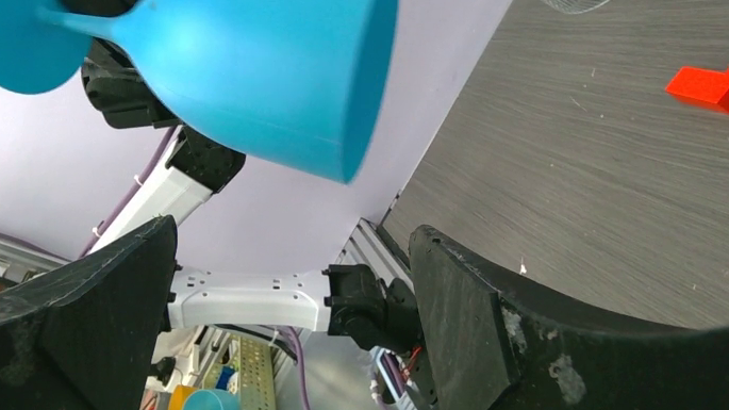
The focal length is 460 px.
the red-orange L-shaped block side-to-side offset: Right by 0.347 m
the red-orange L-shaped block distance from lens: 0.386 m
